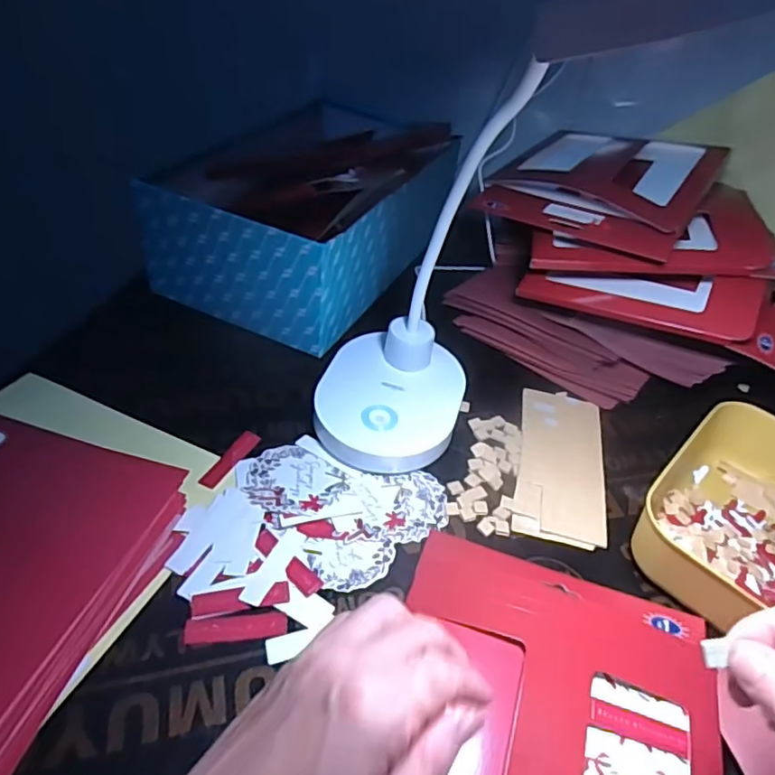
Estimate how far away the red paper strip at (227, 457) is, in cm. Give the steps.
Edge pixels: (255, 433), (204, 486)
True size ≈ 5.6 cm
Size in pixels = √((255 − 204)² + (486 − 433)²) = 74 px
Focal length ≈ 590 px
Depth = focal length × true size / size in pixels = 590 × 5.6 / 74 = 44.6 cm
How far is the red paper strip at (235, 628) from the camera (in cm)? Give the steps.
Edge pixels: (182, 635), (288, 622)
True size ≈ 6.4 cm
Size in pixels = √((288 − 182)² + (635 − 622)²) = 107 px
Depth = focal length × true size / size in pixels = 590 × 6.4 / 107 = 35.3 cm
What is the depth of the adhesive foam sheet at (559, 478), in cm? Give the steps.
Edge pixels: (572, 397), (558, 542)
True size ≈ 12.2 cm
Size in pixels = √((572 − 558)² + (542 − 397)²) = 146 px
Depth = focal length × true size / size in pixels = 590 × 12.2 / 146 = 49.3 cm
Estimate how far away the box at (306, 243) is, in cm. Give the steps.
Edge pixels: (132, 181), (453, 181)
True size ≈ 34.2 cm
Size in pixels = 453 − 132 = 321 px
Depth = focal length × true size / size in pixels = 590 × 34.2 / 321 = 62.9 cm
